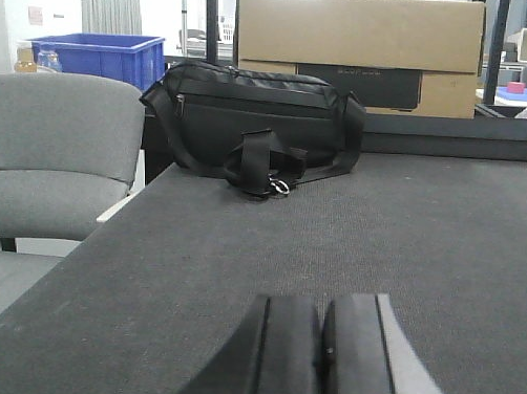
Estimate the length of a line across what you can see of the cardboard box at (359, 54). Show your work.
Physical size ≈ 45.0 cm
Opposite edges: (237, 48), (479, 60)
Apparent size = √((479 − 237)² + (60 − 48)²) = 242 px
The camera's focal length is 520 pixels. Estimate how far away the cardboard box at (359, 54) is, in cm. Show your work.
Depth = focal length × physical size ÷ apparent size = 520 × 45.0 ÷ 242 = 96.7 cm
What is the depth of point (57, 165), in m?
1.226
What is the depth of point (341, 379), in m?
0.082
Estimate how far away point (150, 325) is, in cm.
42.3
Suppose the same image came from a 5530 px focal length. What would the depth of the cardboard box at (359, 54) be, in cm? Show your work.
Depth = focal length × physical size ÷ apparent size = 5530 × 45.0 ÷ 242 = 1028.3 cm
